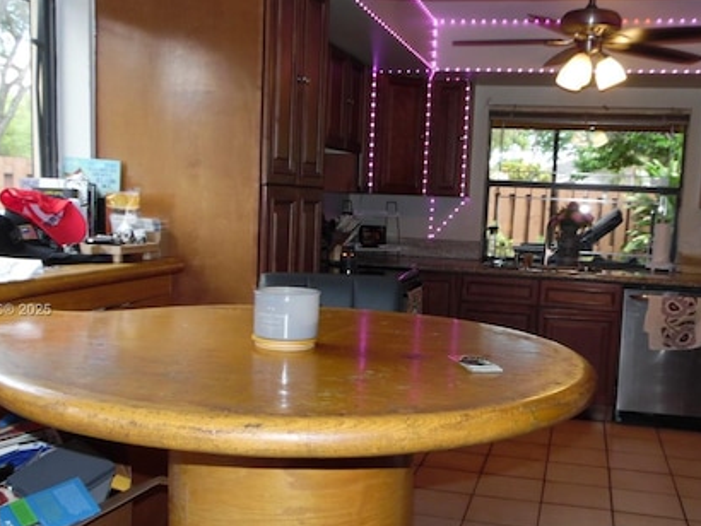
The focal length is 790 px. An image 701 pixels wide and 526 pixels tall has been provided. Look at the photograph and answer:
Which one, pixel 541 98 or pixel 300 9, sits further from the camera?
pixel 541 98

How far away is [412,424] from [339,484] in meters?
0.35

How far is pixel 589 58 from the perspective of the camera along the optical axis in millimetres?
3462

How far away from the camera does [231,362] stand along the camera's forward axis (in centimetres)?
134

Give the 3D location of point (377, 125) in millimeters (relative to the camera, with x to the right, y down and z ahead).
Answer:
(179, -912, 5301)

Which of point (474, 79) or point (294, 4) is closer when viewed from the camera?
point (294, 4)

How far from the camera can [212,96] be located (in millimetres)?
2962

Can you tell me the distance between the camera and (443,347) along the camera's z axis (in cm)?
154

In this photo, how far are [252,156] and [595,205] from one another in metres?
3.16

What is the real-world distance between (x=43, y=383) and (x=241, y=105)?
1.94 metres

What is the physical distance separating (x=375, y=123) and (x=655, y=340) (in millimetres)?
2261

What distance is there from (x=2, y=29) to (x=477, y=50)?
2914mm

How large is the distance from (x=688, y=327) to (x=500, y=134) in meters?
1.88

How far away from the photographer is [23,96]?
2.96 metres

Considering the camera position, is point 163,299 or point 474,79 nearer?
point 163,299

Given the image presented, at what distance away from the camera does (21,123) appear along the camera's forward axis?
116 inches

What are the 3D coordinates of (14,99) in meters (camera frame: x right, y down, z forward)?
(-1.20, -0.58, 2.91)

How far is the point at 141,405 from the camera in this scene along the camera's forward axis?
104 cm

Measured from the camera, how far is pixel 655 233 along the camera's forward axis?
17.1 ft

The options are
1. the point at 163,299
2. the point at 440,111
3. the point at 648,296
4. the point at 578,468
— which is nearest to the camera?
the point at 163,299

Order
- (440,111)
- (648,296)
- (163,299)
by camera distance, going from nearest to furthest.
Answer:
(163,299) < (648,296) < (440,111)

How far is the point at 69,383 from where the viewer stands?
45.4 inches

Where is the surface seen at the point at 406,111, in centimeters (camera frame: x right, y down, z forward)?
(38, -101, 535)
